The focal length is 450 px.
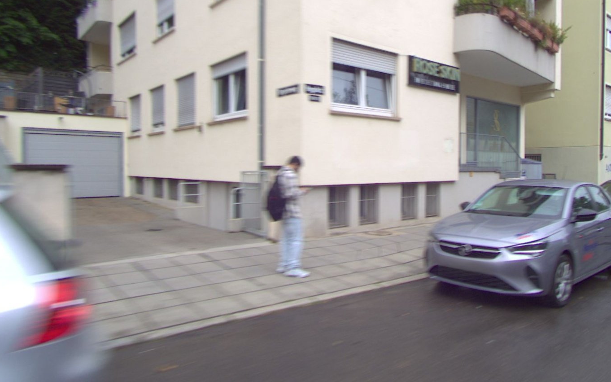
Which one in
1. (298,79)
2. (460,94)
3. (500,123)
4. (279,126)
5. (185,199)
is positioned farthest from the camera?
(500,123)

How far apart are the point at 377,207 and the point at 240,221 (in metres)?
3.06

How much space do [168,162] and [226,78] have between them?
12.1ft

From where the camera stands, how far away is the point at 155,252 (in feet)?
24.7

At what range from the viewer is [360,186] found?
1007cm

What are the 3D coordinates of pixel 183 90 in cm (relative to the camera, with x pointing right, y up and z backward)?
(-359, 288, -1334)

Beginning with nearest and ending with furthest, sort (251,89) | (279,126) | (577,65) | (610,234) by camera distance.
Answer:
(610,234) < (279,126) < (251,89) < (577,65)

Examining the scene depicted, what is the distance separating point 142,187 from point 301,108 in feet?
33.9

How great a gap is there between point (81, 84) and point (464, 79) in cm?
1719

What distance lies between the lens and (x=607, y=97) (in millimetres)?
17961

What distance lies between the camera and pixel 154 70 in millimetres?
15032

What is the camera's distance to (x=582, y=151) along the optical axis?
59.9ft

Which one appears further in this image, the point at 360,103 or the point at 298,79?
the point at 360,103

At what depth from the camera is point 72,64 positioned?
26709 millimetres

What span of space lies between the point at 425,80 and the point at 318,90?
333cm

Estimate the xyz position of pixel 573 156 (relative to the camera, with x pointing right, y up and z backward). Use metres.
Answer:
(11.62, 1.43, -18.55)

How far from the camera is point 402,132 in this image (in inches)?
405

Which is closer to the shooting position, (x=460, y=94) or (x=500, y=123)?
(x=460, y=94)

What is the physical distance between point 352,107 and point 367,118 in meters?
0.40

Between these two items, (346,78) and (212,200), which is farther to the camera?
(212,200)

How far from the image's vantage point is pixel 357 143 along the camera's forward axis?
941 cm

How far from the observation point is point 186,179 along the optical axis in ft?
43.0

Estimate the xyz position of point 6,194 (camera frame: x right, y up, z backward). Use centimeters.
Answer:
(-143, -1, -223)
